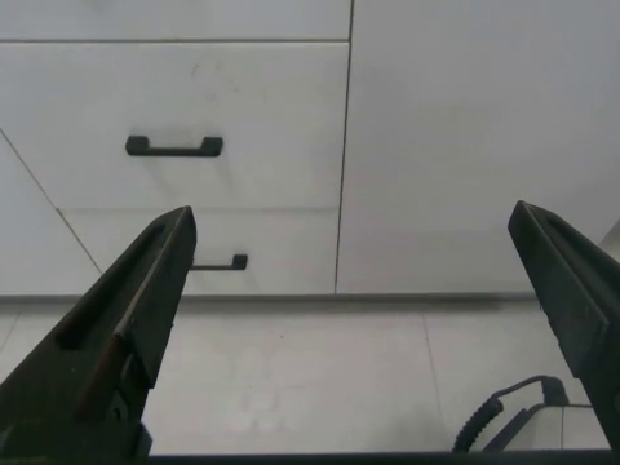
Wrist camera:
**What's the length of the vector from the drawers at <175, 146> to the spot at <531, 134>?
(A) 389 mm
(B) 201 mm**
A

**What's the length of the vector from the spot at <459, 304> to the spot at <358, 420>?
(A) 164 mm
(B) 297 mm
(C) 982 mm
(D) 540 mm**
B

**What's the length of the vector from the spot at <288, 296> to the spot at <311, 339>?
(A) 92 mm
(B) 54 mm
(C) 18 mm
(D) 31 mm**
A

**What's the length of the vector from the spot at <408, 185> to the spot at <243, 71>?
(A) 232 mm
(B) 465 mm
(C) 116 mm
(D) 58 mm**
A

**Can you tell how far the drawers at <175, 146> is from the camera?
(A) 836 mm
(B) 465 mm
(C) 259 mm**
B

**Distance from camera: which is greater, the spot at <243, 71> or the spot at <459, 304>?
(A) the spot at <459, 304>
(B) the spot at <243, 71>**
A

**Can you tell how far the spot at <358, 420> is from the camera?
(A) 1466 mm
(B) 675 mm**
B

